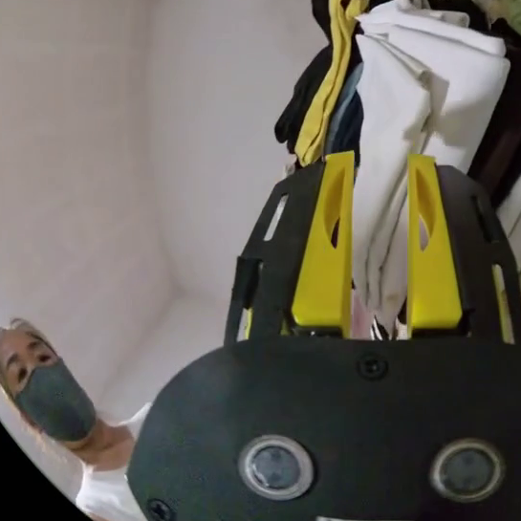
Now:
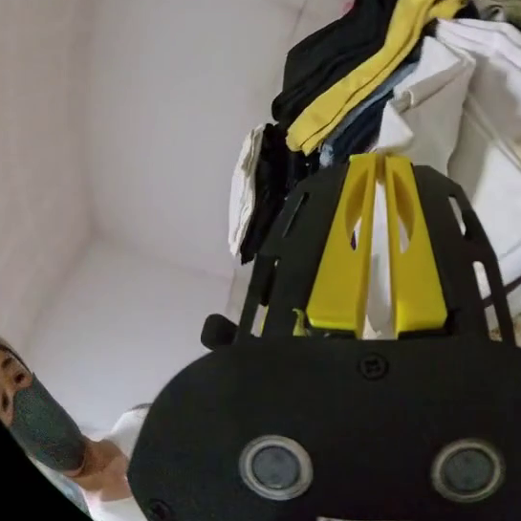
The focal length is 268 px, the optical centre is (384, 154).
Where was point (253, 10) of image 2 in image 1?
[285, 65]
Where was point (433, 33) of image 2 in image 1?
[361, 31]
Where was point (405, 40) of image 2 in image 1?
[342, 45]
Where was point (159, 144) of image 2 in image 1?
[226, 200]
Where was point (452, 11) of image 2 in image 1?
[360, 6]
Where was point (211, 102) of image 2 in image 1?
[266, 154]
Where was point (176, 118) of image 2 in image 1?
[237, 173]
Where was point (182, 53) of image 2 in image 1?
[231, 116]
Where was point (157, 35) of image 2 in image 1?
[206, 105]
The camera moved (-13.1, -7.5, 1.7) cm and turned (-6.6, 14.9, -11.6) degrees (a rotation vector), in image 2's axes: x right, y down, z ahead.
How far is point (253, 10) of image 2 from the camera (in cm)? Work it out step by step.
Same point in image 1: (285, 65)
Lens distortion: too large to triangulate
Depth ~ 143.9 cm
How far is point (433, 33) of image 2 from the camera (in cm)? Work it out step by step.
Same point in image 1: (361, 31)
Lens distortion: too large to triangulate
Depth ~ 28.3 cm
